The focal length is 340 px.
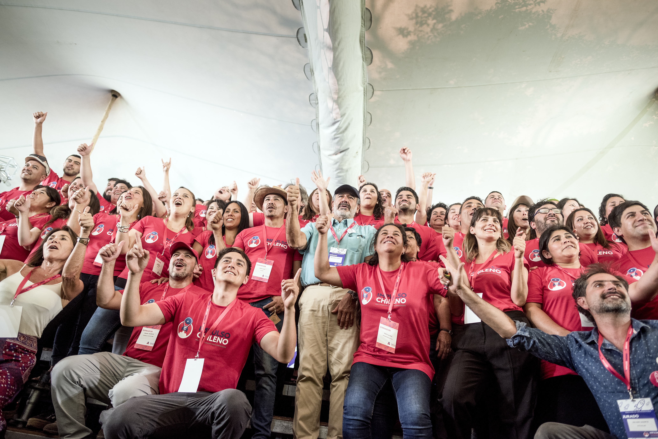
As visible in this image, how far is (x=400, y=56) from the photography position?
3904mm

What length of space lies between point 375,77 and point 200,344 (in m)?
3.53

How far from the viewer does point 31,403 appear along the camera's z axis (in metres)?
2.35

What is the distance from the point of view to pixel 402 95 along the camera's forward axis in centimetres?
438

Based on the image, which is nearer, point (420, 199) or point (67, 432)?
point (67, 432)

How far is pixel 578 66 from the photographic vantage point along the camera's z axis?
149 inches

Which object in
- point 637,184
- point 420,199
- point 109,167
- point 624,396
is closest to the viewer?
point 624,396

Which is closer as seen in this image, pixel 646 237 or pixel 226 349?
pixel 226 349

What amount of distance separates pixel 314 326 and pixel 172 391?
36.0 inches

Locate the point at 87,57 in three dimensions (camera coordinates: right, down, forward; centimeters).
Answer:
(-344, -231, 492)

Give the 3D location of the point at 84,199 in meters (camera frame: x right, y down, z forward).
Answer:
(-2.27, -0.18, 3.21)

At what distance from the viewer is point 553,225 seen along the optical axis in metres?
2.71

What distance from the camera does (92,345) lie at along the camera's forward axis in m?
2.37

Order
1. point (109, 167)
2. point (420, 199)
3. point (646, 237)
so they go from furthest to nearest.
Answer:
point (109, 167) > point (420, 199) > point (646, 237)

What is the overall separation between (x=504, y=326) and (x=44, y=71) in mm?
6801

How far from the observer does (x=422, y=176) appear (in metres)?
3.99

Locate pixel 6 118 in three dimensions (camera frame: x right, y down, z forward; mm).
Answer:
(-5390, -1682, 5766)

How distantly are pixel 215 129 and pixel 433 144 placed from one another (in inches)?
135

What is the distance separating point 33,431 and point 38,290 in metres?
0.88

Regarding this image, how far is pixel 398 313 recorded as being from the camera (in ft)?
7.02

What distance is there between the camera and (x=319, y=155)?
489cm

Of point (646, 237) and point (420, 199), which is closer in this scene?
point (646, 237)

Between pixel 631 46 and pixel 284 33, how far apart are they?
367 centimetres
